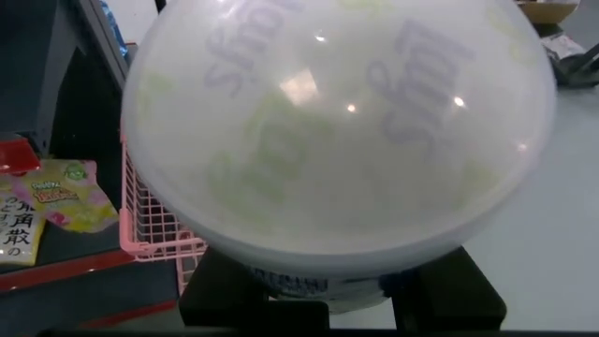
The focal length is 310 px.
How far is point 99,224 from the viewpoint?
2.232 feet

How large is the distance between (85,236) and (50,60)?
1.400 feet

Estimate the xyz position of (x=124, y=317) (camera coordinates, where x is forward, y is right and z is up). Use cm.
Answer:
(98.1, -55.9, -46.8)

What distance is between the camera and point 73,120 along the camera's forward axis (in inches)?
27.61

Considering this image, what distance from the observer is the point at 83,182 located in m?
0.576

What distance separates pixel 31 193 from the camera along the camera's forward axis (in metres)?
0.581

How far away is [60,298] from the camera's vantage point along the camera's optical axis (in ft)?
3.123

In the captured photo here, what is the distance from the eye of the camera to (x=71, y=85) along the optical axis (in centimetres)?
62.0

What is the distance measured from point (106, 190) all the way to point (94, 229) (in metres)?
0.105

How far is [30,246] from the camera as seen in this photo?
0.643m

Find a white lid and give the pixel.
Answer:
(338,131)

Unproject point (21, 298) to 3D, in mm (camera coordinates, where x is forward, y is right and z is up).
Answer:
(935, -840, -384)

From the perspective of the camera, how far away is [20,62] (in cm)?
39.1

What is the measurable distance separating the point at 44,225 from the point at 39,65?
439mm

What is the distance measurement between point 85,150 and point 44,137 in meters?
0.488

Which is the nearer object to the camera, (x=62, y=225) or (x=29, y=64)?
(x=29, y=64)

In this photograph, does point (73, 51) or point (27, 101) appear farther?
point (73, 51)

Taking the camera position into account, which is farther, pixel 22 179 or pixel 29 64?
pixel 22 179
